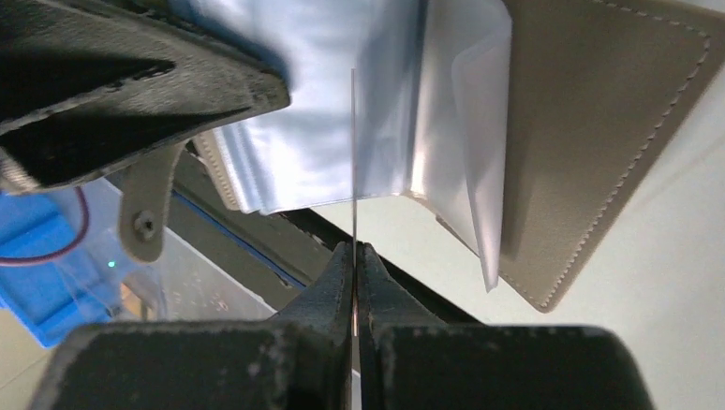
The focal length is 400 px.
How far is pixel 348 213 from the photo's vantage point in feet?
0.785

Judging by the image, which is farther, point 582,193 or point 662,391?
point 662,391

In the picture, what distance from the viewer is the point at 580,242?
170mm

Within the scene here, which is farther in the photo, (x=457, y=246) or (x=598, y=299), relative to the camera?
(x=457, y=246)

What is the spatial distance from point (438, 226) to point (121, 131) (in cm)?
14.6

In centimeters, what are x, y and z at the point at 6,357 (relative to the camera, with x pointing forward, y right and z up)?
(125.9, -113.8, -48.6)

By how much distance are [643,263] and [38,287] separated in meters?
0.679

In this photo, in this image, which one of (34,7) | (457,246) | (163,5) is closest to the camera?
(34,7)

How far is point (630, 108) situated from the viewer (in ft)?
0.439

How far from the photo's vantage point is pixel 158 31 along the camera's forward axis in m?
0.102

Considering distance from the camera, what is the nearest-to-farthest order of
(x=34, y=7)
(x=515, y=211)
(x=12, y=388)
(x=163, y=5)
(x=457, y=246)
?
(x=34, y=7)
(x=163, y=5)
(x=515, y=211)
(x=457, y=246)
(x=12, y=388)

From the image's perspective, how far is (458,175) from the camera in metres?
0.149

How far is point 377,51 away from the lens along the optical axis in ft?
0.418

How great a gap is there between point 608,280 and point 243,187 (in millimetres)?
158

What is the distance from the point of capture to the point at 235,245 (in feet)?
1.063

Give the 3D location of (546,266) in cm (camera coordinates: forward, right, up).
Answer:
(18.5, 8.4, -2.8)

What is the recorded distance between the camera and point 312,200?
16.3 centimetres

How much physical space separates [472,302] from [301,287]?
13.7cm

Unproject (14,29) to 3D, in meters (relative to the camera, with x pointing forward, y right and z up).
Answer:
(0.094, -0.083, 0.042)

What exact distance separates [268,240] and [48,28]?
216mm

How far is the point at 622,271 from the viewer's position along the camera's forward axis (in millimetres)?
168

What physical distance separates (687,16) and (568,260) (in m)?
0.100

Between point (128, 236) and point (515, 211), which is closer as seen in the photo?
point (128, 236)
